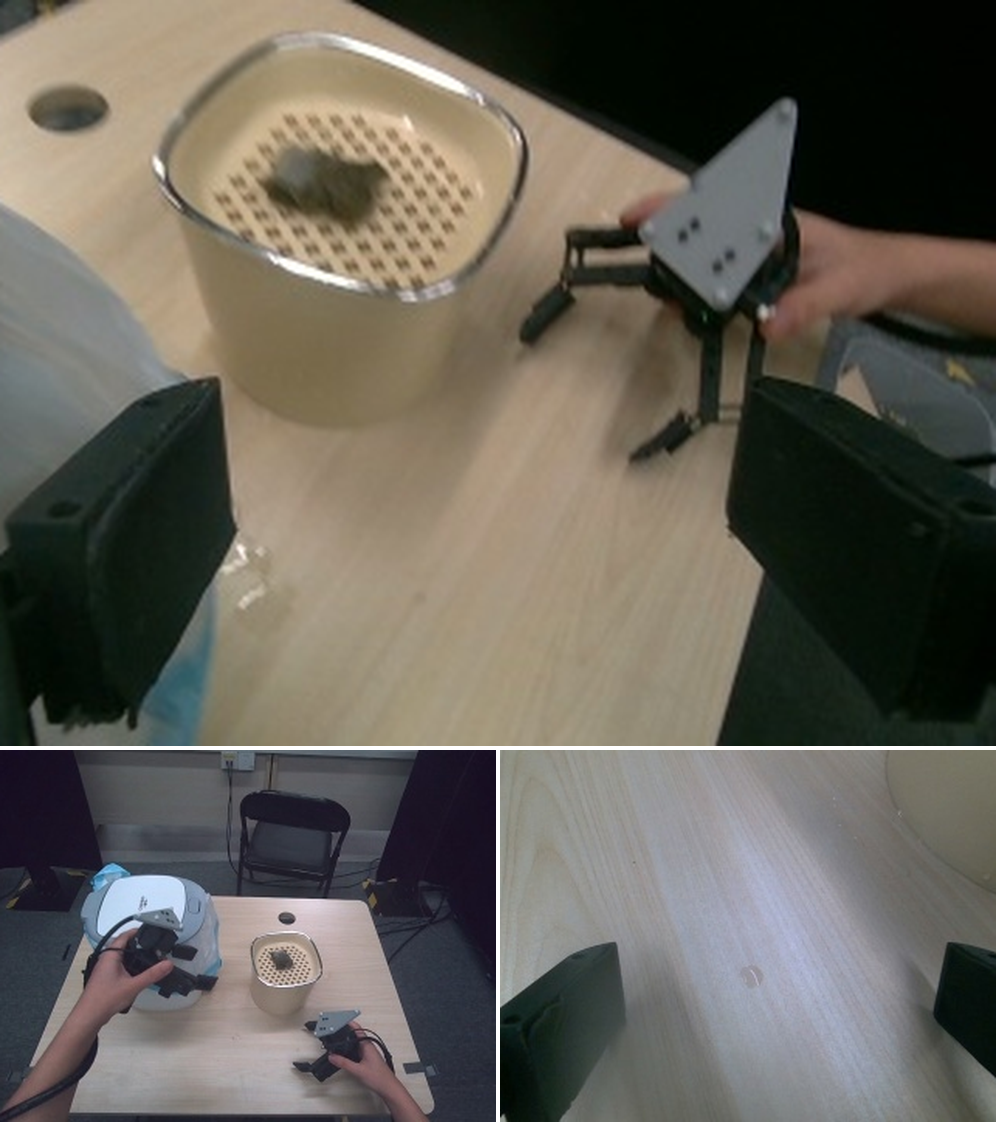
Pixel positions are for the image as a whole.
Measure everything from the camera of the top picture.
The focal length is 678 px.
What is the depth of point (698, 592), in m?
0.347
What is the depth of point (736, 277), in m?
0.308
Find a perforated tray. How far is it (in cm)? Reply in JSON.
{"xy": [377, 188], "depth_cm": 31.2}
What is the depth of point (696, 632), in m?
0.335
